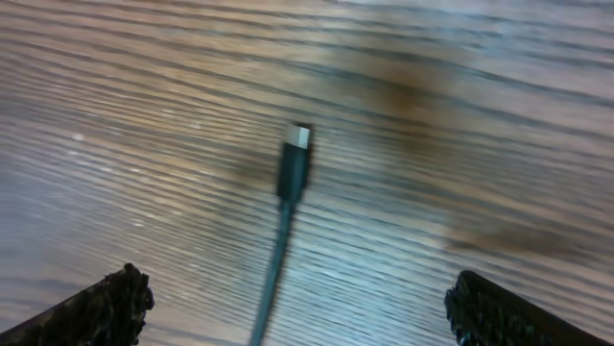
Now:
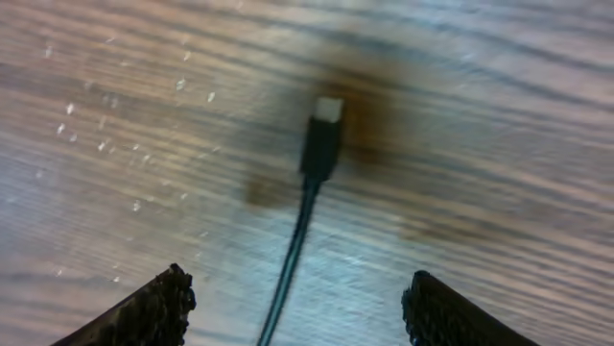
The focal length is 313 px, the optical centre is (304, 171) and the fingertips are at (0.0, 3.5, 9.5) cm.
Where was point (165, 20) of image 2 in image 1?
[154, 57]
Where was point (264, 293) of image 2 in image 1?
[255, 302]
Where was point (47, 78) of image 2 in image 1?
[59, 109]
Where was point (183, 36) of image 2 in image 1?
[170, 70]
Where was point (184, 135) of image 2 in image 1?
[176, 159]
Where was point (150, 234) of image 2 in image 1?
[153, 247]
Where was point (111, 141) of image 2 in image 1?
[115, 165]
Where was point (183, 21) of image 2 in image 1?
[170, 58]
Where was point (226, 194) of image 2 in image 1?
[215, 212]
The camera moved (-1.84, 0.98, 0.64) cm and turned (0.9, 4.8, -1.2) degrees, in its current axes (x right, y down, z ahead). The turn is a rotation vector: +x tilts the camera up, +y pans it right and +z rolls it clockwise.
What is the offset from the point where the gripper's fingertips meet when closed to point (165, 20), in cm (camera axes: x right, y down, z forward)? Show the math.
In image 1: (154, 57)
Lens distortion: small
With the camera's turn undone = (154, 57) rotated by (-0.9, -4.8, 1.2) degrees = (124, 54)
Shift in x = 124 − 165 = -41 px
Pixels from centre = 124 − 304 = -180 px
Depth = (focal length × move right − pixels from centre × move ahead) / shift = (313 × (-1.84) − (-180) × 0.64) / (-41) = (-575.92 − (-115.2)) / (-41) = -460.72 / (-41) = 11.2 cm
Right of the camera = (x − centre x) × depth / focal length = (165 − 304) × 11.2 / 313 = -5.0 cm
Down from the camera = (y − centre y) × depth / focal length = (20 − 171) × 11.2 / 313 = -5.4 cm
Offset = (right, down, depth) − fingertips = (-5.0, -5.4, 11.2) − (0.0, 3.5, 9.5) = (-5.0, -8.9, 1.7) cm
Between the fingers? no
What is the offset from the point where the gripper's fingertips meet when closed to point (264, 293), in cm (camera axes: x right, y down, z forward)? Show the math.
In image 1: (255, 302)
Lens distortion: small
With the camera's turn undone = (255, 302) rotated by (-0.9, -4.8, 1.2) degrees = (224, 309)
Shift in x = 224 − 264 = -40 px
Pixels from centre = 224 − 304 = -80 px
Depth = (focal length × move right − pixels from centre × move ahead) / shift = (313 × (-1.84) − (-80) × 0.64) / (-40) = (-575.92 − (-51.2)) / (-40) = -524.72 / (-40) = 13.1 cm
Right of the camera = (x − centre x) × depth / focal length = (264 − 304) × 13.1 / 313 = -1.7 cm
Down from the camera = (y − centre y) × depth / focal length = (293 − 171) × 13.1 / 313 = 5.1 cm
Offset = (right, down, depth) − fingertips = (-1.7, 5.1, 13.1) − (0.0, 3.5, 9.5) = (-1.7, 1.6, 3.6) cm
Between the fingers? no
